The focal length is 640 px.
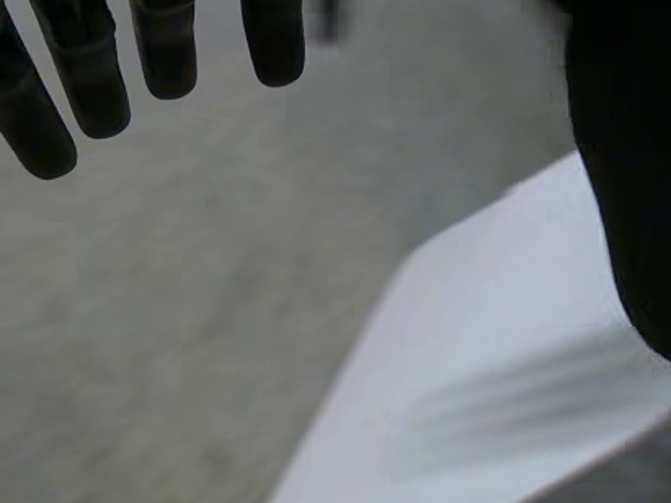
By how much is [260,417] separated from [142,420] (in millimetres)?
136

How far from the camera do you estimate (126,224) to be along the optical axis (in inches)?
25.94

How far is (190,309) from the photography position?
672 mm

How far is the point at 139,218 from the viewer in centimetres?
67.2

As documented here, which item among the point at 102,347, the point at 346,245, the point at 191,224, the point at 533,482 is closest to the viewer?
the point at 533,482

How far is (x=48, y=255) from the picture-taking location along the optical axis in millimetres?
591

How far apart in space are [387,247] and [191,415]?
0.41 meters

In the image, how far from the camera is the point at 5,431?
0.51 meters

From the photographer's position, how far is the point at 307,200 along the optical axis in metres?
0.85

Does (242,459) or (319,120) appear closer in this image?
(242,459)

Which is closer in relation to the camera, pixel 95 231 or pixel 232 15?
pixel 95 231

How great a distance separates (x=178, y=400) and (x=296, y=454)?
149 millimetres

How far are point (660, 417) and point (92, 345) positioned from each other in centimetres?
46.8

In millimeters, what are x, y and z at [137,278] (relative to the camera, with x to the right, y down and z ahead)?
(-202, 28, 644)

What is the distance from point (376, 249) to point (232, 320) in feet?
0.91

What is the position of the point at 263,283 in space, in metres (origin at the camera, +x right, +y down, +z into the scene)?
(-0.085, 0.038, 0.750)

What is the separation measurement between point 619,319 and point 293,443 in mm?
377

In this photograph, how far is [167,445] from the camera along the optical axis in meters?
0.60

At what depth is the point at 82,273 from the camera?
0.61 metres

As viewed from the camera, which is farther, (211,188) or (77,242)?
(211,188)

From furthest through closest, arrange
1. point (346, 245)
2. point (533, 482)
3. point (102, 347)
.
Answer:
point (346, 245)
point (102, 347)
point (533, 482)

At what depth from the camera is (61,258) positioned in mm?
599

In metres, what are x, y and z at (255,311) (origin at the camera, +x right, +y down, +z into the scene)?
(-0.092, 0.069, 0.728)
